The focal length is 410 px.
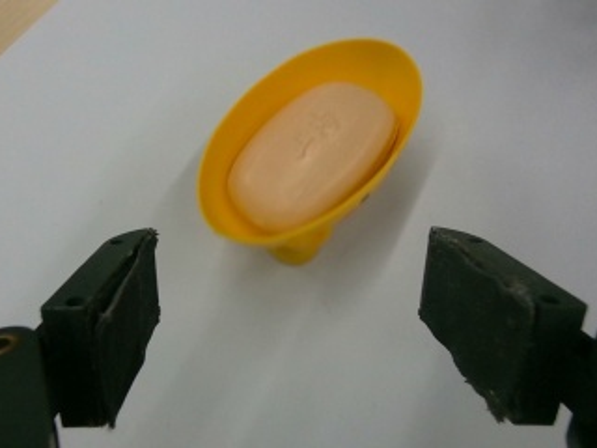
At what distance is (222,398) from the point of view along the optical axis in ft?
0.630

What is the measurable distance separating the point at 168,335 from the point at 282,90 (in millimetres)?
142

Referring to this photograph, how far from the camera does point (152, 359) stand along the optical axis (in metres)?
0.199

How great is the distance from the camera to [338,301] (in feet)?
0.703

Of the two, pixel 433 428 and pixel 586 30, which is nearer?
pixel 433 428

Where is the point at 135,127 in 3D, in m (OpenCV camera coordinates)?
(-0.111, -0.065, 0.265)

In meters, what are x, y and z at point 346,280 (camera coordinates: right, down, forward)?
(0.025, 0.030, 0.220)

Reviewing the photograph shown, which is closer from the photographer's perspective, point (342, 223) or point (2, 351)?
point (2, 351)

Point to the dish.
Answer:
(237,176)

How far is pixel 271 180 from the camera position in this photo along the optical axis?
192 millimetres

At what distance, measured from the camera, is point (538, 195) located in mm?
243

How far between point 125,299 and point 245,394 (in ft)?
0.446

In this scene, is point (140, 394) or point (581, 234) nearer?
point (140, 394)

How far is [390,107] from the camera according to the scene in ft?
0.698

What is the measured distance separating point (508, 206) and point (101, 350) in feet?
0.763

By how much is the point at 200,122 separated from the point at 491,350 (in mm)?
233

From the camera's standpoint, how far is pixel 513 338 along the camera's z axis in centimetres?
7.2

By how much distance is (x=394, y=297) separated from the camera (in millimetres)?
216
